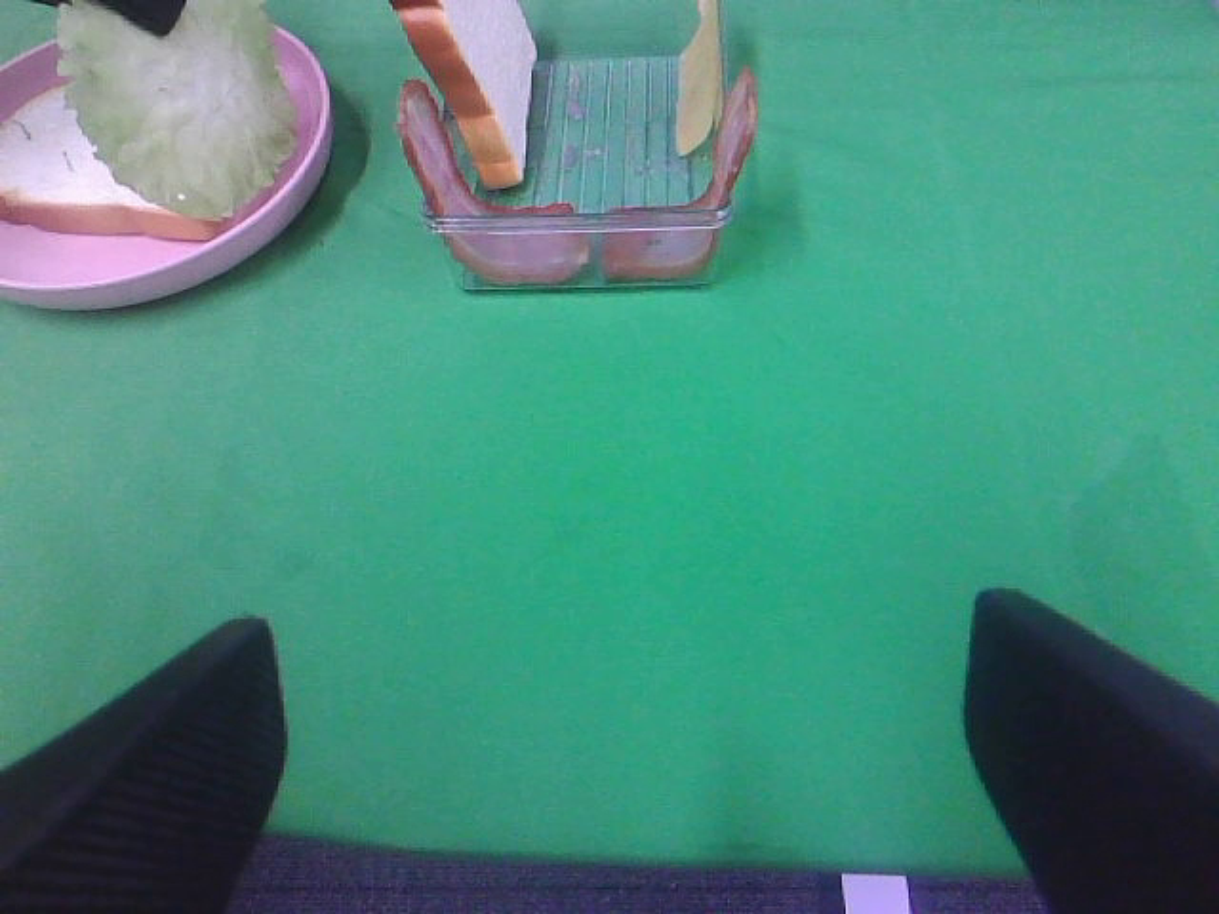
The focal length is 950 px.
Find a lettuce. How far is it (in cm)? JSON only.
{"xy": [187, 115], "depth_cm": 43.2}
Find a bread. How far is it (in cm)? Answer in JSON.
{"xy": [477, 48], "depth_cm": 43.2}
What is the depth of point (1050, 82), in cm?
49.5
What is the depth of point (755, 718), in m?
0.324
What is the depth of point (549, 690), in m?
0.334
